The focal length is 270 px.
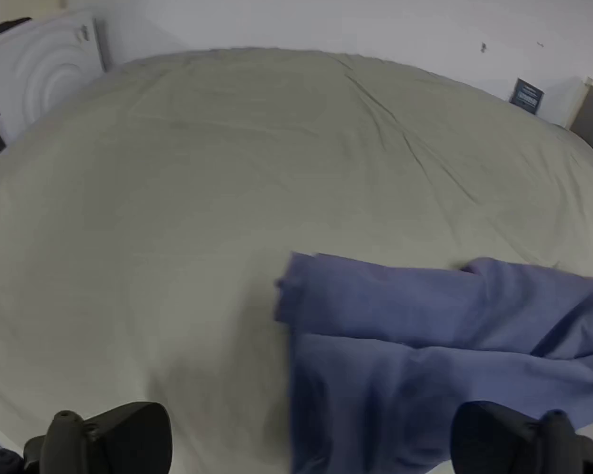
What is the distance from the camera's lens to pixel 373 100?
0.384 metres

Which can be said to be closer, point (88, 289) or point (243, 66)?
point (88, 289)

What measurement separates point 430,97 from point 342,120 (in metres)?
0.272

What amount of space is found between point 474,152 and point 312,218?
0.254 meters

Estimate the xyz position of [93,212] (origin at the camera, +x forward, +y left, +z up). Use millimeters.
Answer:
(214, 195, 31)

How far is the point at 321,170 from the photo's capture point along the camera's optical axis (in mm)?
239

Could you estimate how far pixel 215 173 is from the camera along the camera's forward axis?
0.238 m

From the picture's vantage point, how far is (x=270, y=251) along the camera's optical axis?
18.3 centimetres

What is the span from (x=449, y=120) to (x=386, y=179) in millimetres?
239

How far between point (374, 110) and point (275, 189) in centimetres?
22.6

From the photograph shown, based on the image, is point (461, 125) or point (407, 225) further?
point (461, 125)

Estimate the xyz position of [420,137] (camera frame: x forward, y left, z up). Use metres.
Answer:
(0.298, -0.150, 0.128)

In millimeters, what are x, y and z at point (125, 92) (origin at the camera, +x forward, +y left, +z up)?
(507, 406, 360)

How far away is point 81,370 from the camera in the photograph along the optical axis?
124mm

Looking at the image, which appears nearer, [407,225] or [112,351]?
[112,351]

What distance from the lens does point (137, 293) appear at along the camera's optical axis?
16.1cm

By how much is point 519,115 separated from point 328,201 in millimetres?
702

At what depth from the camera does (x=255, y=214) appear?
20.3 centimetres

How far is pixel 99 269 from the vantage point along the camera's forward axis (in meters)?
0.173

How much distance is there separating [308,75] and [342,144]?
12.06 inches

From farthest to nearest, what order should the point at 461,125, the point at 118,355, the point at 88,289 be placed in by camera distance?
1. the point at 461,125
2. the point at 88,289
3. the point at 118,355

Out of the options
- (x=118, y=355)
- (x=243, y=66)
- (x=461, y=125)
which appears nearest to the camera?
(x=118, y=355)

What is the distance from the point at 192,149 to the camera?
270 mm
